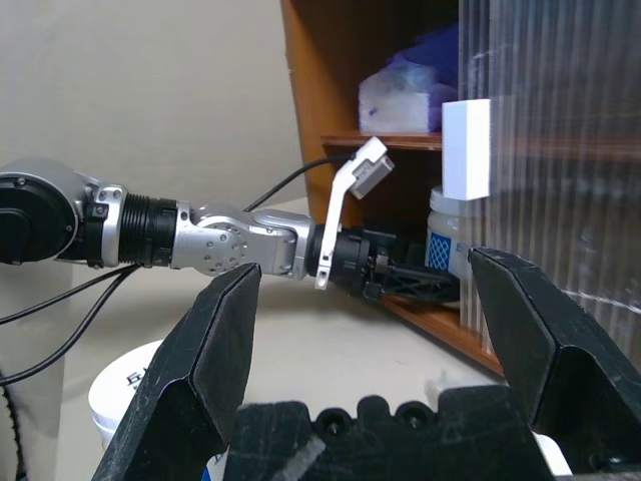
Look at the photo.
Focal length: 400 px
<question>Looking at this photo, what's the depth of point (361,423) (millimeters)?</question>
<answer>~63mm</answer>
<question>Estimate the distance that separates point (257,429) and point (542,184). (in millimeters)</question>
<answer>~209mm</answer>
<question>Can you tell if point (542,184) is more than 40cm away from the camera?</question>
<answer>No</answer>
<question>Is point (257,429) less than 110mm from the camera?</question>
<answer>Yes</answer>
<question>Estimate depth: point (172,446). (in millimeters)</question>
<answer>~65mm</answer>
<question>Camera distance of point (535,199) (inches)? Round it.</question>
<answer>~9in</answer>
